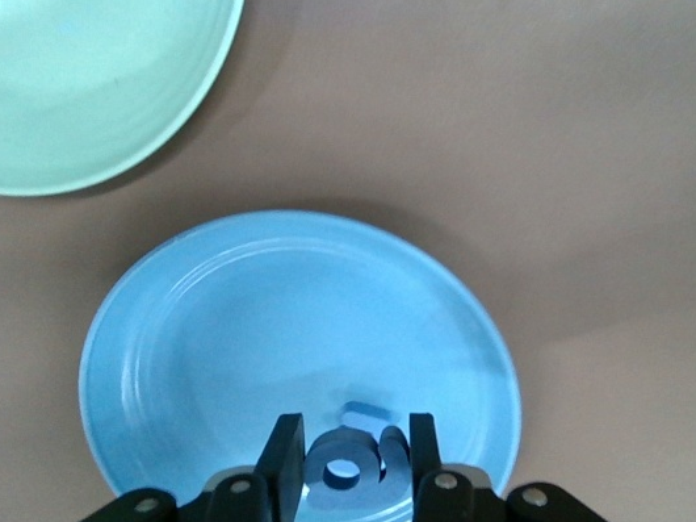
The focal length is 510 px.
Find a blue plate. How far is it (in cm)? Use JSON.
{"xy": [261, 316], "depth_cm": 23.3}
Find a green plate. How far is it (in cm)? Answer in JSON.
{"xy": [99, 34], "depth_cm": 20.2}
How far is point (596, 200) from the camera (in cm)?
21.9
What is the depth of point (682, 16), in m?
0.20
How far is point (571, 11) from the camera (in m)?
0.20
